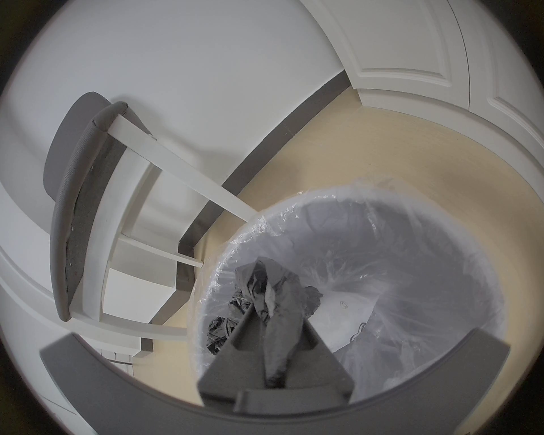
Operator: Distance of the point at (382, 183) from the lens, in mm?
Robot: 289
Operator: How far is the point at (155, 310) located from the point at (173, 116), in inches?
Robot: 34.8
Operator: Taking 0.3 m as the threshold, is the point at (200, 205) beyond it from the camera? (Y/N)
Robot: Y
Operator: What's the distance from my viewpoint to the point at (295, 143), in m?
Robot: 0.600
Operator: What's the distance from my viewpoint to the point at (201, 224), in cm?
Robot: 71.1
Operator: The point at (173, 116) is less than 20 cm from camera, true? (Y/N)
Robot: N
